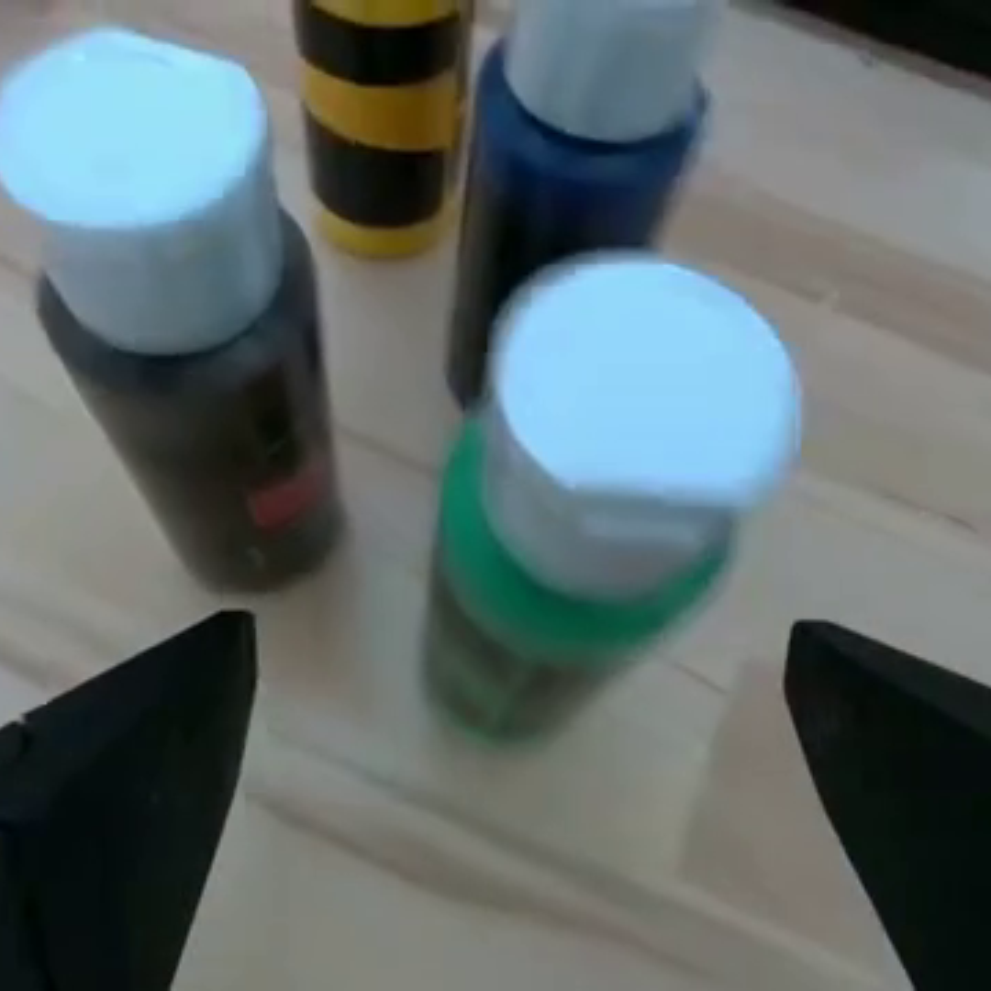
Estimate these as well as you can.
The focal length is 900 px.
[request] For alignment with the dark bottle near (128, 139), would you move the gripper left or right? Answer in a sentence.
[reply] In this image, the dark bottle near (128, 139) sits on the gripper's left.
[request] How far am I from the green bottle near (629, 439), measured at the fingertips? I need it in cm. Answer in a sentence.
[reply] The green bottle near (629, 439) lies roughly 4.4 cm from the fingertips.
